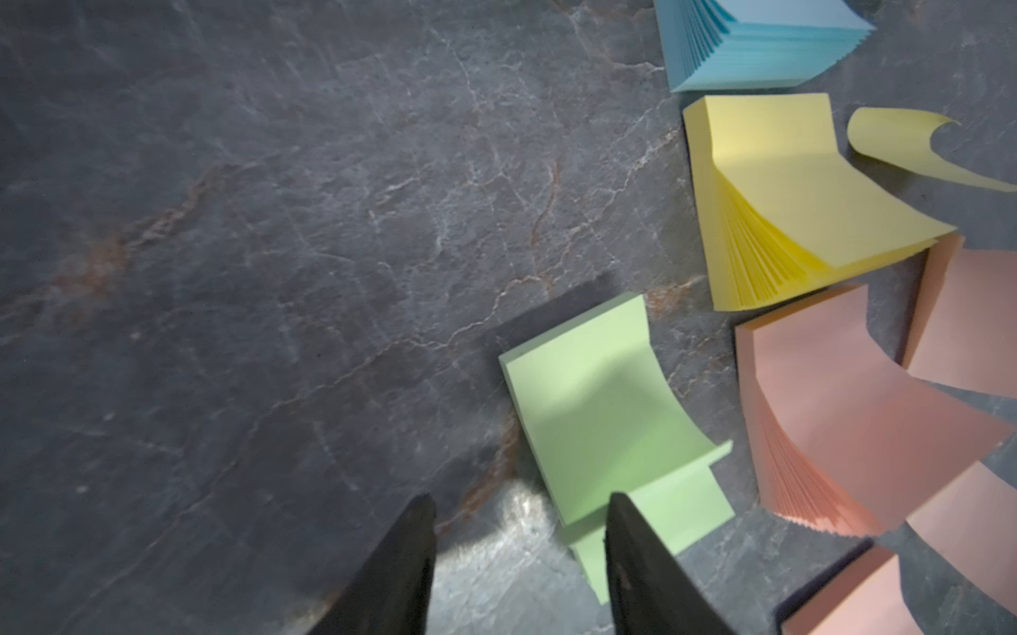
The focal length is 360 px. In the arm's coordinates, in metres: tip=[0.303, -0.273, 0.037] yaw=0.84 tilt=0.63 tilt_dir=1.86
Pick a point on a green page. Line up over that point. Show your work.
Green page: at (584, 422)
Going straight down, the gripper lands at: (490, 485)
Gap right in the picture ≈ 0.026 m
Gap up in the picture ≈ 0.021 m
Picture right, in the arm's axes = (cos(yaw), sin(yaw)) = (cos(0.84), sin(0.84)) = (0.667, 0.745)
Picture up, in the arm's axes = (-sin(yaw), cos(yaw)) = (-0.745, 0.667)
Move = gap right × picture right + gap up × picture up = 0.026 × (0.667, 0.745) + 0.021 × (-0.745, 0.667) = (0.002, 0.033) m
New position = tip + move = (0.303, -0.273) + (0.002, 0.033) = (0.305, -0.240) m
Length of the move = √(0.002² + 0.033²) = 0.033 m
Lined up before moving (within 0.02 m)? 0.033 ≥ 0.02, so no
